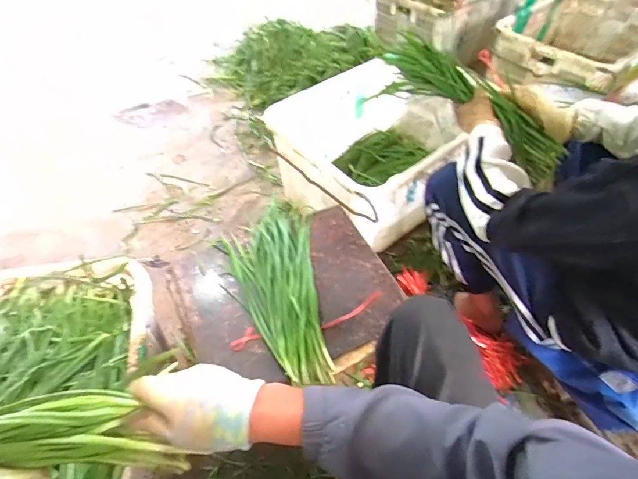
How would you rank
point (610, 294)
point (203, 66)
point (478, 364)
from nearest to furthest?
point (478, 364) < point (610, 294) < point (203, 66)

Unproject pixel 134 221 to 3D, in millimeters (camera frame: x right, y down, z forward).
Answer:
(-645, -62, 1316)

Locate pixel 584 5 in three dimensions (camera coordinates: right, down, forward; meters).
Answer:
(0.896, -0.788, 1.269)

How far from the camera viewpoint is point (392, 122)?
4.984 ft

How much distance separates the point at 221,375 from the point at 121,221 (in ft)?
3.603

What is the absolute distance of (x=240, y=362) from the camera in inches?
28.26

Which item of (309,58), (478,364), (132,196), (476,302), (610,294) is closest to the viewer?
(478,364)

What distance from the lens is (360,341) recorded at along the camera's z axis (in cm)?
76.8

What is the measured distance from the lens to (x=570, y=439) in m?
0.350

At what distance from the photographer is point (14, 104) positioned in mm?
1828

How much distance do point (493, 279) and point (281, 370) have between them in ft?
1.687

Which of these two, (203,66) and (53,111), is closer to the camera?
(53,111)

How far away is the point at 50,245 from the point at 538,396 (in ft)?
5.033

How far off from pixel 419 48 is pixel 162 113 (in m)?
1.300

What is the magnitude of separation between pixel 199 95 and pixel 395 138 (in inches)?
39.15

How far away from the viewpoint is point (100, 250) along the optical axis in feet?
3.962

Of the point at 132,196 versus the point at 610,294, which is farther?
the point at 132,196

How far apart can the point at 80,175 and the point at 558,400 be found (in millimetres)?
1783

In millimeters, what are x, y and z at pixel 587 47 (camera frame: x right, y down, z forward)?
(995, -709, 1394)

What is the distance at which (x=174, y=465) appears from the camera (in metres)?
0.384

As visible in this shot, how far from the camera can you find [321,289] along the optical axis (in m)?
0.851

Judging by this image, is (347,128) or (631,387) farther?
(347,128)

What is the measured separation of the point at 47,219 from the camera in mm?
1362
